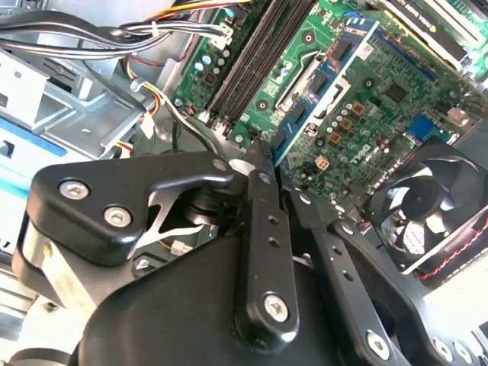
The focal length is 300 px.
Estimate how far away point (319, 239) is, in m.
0.10
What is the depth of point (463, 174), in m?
0.23
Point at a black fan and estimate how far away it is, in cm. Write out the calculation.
Location: (427, 202)
Endpoints: (383, 240), (470, 160)
Size in the image = sqrt((470 - 383)**2 + (240 - 160)**2) = 118 px
Actual size ~ 9.1 cm
Distance from the camera = focal length * actual size / size in the image = 300 * 9.1 / 118 = 23.1 cm
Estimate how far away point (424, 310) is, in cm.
9.2
